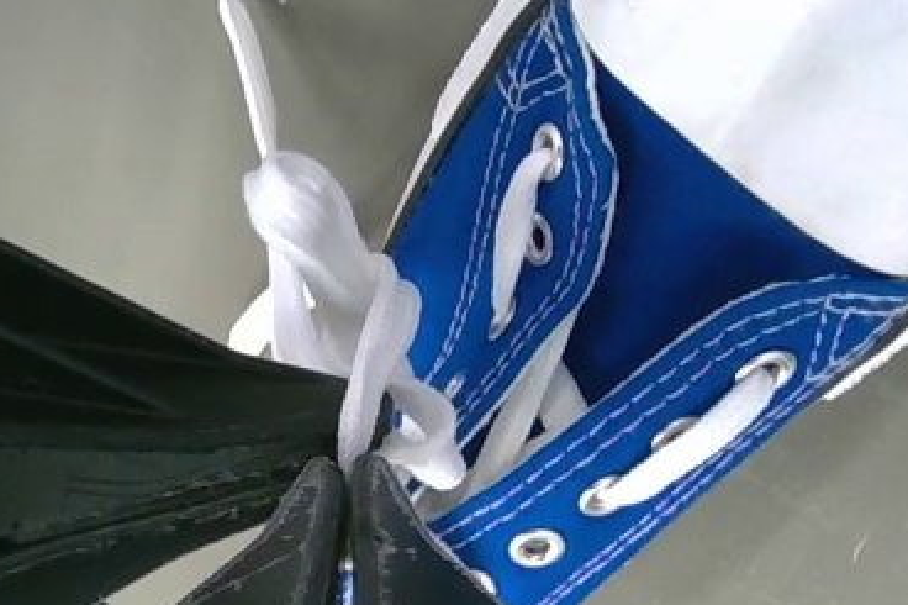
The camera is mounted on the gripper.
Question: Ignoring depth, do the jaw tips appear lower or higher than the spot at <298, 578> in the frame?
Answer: Higher.

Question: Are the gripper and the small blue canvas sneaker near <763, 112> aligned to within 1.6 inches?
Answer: No.

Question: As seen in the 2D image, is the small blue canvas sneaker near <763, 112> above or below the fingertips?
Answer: Above.

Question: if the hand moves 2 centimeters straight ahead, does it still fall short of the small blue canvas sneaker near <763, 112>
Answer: Yes.

